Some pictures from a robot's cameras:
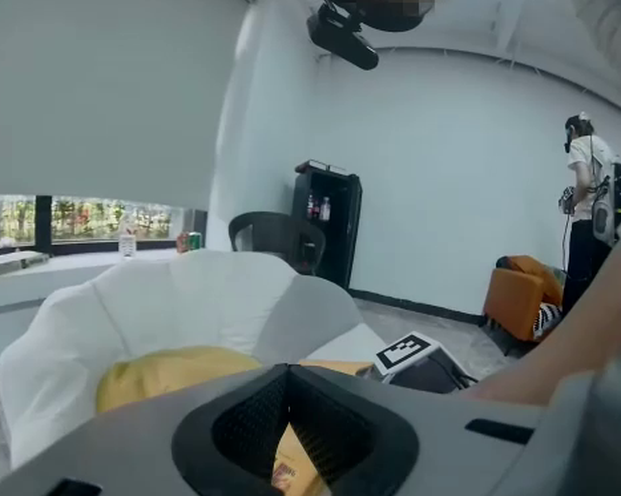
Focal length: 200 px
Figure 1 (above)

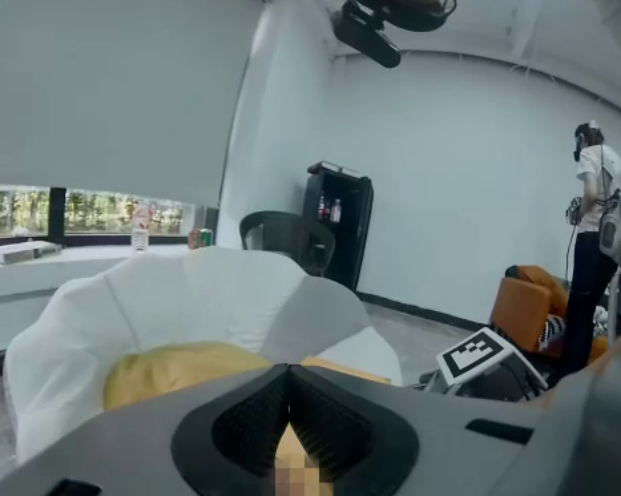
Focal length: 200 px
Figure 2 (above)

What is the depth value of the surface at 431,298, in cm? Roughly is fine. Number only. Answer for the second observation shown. 172
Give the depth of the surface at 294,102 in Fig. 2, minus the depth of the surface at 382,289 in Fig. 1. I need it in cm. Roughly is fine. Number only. -42
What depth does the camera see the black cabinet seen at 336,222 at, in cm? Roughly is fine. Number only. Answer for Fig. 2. 159
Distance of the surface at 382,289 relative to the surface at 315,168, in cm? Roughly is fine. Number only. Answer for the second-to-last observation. 127
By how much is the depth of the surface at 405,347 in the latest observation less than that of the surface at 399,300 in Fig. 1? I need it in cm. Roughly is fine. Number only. 72
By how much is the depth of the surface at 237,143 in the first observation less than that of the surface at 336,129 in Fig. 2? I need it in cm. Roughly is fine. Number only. 89
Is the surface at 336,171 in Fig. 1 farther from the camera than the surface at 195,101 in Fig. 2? Yes.
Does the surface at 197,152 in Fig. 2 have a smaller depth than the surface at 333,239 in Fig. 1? Yes.
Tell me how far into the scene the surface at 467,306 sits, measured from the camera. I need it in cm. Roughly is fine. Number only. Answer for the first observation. 161
